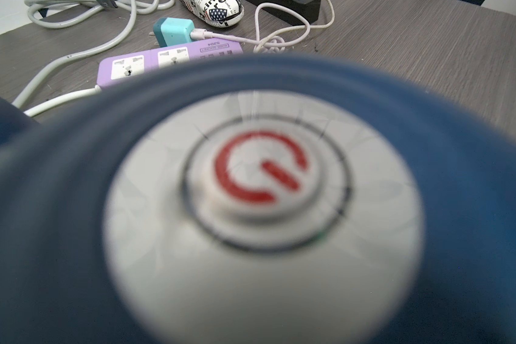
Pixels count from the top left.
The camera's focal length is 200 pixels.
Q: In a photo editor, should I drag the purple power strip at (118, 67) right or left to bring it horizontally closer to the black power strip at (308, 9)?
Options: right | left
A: right
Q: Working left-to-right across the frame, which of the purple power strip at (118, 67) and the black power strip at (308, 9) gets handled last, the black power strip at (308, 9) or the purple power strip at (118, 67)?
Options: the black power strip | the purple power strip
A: the black power strip
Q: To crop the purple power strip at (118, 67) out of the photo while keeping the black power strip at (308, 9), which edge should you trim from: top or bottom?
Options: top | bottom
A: bottom
